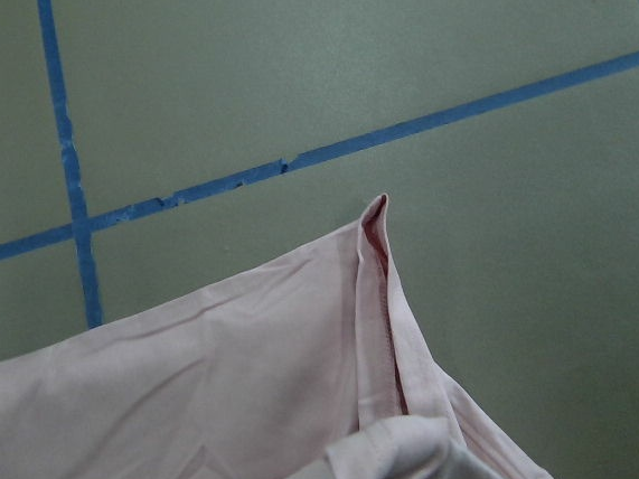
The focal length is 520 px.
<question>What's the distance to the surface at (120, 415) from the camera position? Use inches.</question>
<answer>10.3</answer>
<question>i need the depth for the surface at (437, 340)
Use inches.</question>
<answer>10.8</answer>
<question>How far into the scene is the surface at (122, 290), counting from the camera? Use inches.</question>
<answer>11.3</answer>
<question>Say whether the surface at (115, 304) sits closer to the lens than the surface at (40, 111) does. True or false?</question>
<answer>True</answer>
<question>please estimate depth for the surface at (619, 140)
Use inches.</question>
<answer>12.3</answer>
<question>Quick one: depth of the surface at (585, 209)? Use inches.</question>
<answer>11.8</answer>
